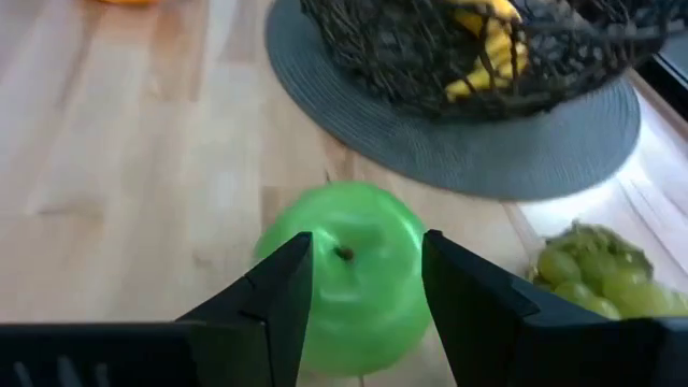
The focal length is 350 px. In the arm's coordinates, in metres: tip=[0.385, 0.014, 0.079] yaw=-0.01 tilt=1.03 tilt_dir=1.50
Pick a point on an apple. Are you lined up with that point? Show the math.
Apple: at (344, 275)
Going straight down, the gripper lands at: (363, 282)
Error right in the image ≈ -0.007 m
Error up in the image ≈ 0.003 m
Image right, in the arm's axes = (cos(yaw), sin(yaw)) = (cos(-0.01), sin(-0.01)) = (1.000, -0.010)
Image up, in the arm's axes = (-sin(yaw), cos(yaw)) = (0.010, 1.000)
Move = error right * image right + error up * image up = -0.007 * (1.000, -0.010) + 0.003 * (0.010, 1.000) = (-0.007, 0.003) m
New position = tip + move = (0.385, 0.014) + (-0.007, 0.003) = (0.378, 0.017) m
Length of the move = sqrt((-0.007)^2 + 0.003^2) = 0.008 m
Lined up (within 0.02 m)? 0.008 < 0.02, so yes
